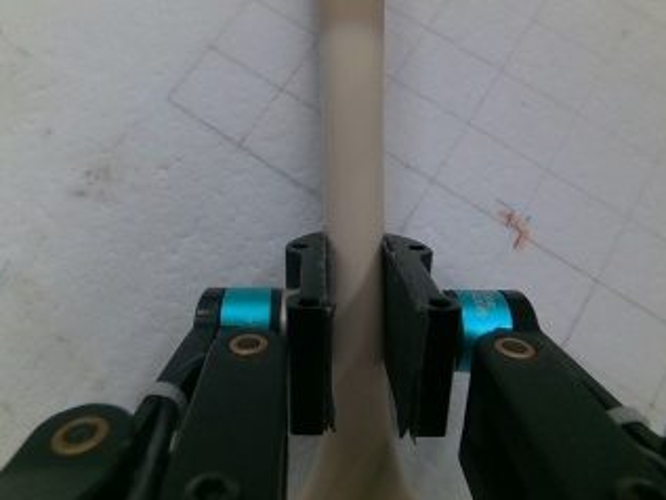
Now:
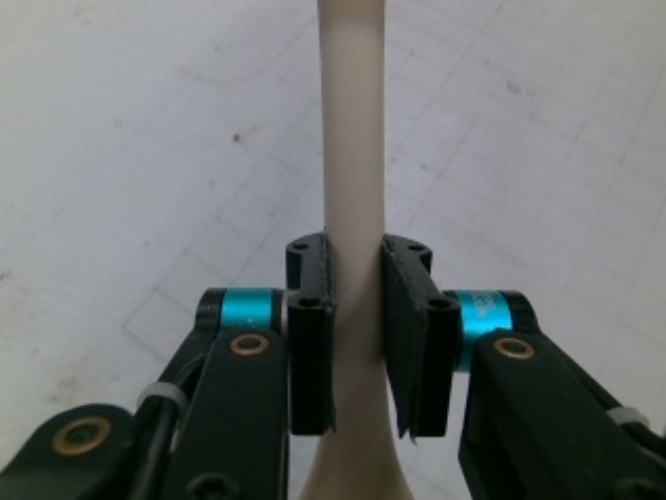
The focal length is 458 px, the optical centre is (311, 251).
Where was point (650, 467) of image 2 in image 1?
on the gripper
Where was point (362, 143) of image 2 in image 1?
moved
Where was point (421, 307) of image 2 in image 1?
on the gripper
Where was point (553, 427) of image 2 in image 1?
on the gripper
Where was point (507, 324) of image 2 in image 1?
on the gripper
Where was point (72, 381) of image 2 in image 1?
[104, 170]
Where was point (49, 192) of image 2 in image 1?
out of view
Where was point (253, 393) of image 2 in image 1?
on the gripper
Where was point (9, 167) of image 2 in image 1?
out of view
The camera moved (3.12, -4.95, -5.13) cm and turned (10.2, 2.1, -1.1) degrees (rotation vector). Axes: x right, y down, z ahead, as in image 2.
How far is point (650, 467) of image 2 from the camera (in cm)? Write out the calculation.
In image 1: it moves with the camera, so can't triangulate
Depth ≈ 4.8 cm
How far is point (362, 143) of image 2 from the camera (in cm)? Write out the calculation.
In image 1: it moved, so can't triangulate
Depth ≈ 9.0 cm
